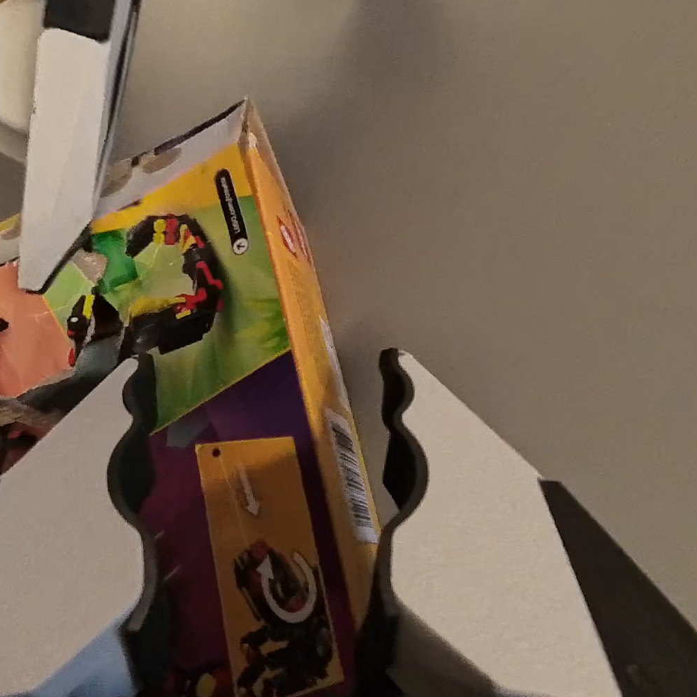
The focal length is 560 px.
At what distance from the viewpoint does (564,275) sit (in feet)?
0.562

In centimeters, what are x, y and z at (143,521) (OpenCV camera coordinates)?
(-5.4, 4.5, 13.5)

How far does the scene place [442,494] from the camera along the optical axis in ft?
0.296

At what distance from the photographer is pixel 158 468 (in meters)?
0.139

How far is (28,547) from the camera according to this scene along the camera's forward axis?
0.072m

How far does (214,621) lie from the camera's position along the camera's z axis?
122mm

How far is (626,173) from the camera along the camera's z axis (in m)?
0.177

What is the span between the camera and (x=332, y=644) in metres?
0.114

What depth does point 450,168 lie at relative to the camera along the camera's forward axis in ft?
0.629

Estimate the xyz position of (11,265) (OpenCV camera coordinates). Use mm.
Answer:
(-111, -26, 174)

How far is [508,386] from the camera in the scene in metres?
0.164
